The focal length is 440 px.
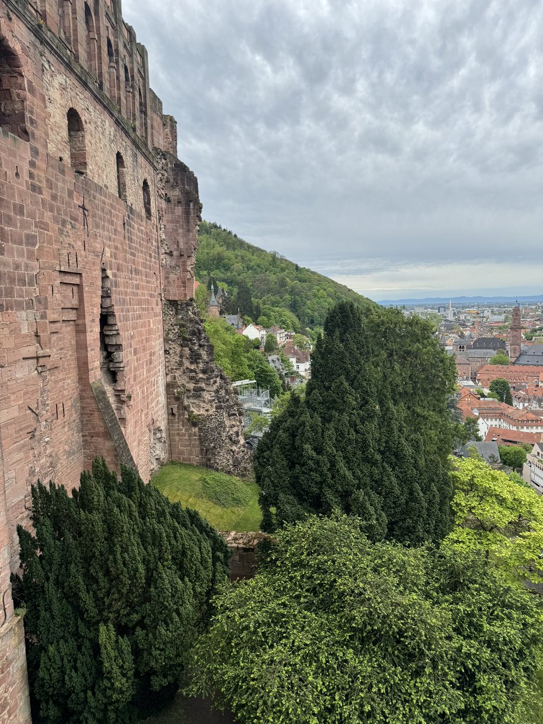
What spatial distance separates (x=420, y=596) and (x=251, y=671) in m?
3.16

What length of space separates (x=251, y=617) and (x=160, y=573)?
5.43 ft

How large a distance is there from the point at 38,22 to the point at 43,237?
4.32 meters

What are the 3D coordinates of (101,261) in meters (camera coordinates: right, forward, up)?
(-4.23, 11.03, 2.49)

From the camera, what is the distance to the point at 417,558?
909 centimetres

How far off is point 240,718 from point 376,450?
22.6 ft

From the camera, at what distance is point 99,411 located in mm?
10133

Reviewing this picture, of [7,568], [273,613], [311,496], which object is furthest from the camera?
[311,496]

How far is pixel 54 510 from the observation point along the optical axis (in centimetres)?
735

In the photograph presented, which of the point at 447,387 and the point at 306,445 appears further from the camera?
the point at 447,387

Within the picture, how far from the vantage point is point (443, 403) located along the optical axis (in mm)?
18344

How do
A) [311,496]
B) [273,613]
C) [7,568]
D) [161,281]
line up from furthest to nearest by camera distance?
1. [161,281]
2. [311,496]
3. [273,613]
4. [7,568]

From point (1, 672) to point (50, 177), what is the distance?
810 cm

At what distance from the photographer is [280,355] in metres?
73.8

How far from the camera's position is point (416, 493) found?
38.9 feet

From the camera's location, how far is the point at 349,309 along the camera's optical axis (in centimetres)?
1393

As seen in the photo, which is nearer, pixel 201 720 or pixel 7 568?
pixel 7 568

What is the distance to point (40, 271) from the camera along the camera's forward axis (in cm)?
821

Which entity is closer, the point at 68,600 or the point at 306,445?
the point at 68,600

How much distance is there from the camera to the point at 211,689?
8.65 meters

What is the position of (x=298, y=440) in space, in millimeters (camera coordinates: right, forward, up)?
(721, 11688, -2068)

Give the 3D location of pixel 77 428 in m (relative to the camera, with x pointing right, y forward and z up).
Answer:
(-4.32, 9.91, -1.47)

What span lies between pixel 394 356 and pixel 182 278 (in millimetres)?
9107
